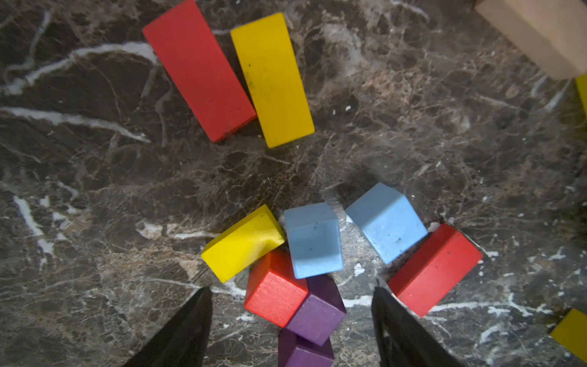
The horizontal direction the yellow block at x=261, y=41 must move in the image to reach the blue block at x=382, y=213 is right.
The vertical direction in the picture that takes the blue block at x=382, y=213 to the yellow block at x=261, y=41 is up.
